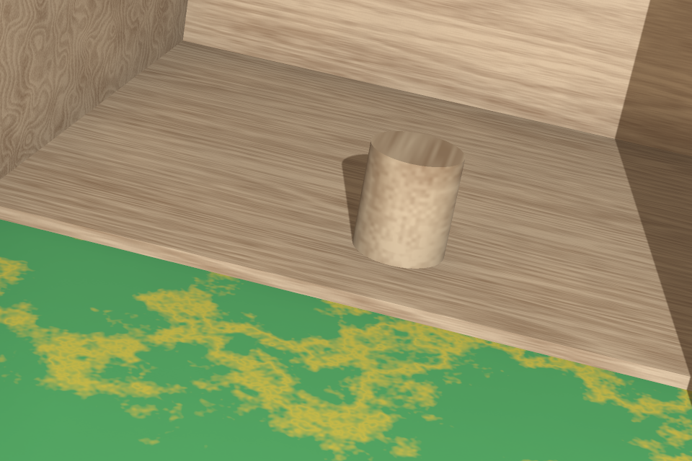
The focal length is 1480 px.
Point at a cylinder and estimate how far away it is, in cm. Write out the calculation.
Location: (408, 199)
Endpoints: (394, 266), (421, 134)
Apparent size = √((421 − 394)² + (266 − 134)²) = 135 px
Actual size ≈ 6.1 cm
Depth = focal length × actual size ÷ apparent size = 1480 × 6.1 ÷ 135 = 66.9 cm
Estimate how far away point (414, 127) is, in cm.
81.2
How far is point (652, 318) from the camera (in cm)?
63.3
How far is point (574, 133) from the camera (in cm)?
85.0
